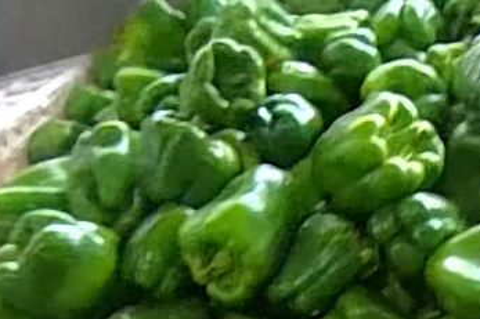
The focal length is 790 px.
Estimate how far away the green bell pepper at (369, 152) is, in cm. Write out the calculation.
Endpoints: (320, 193), (430, 122)
Real size ≈ 10.5 cm
Size in pixels = √((430 − 320)² + (193 − 122)²) = 131 px
Distance from the camera = focal length × real size / size in pixels = 790 × 10.5 / 131 = 63.3 cm
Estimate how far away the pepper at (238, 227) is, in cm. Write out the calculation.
Endpoints: (192, 279), (296, 193)
Real size ≈ 10.9 cm
Size in pixels = √((296 − 192)² + (279 − 193)²) = 135 px
Distance from the camera = focal length × real size / size in pixels = 790 × 10.9 / 135 = 63.8 cm
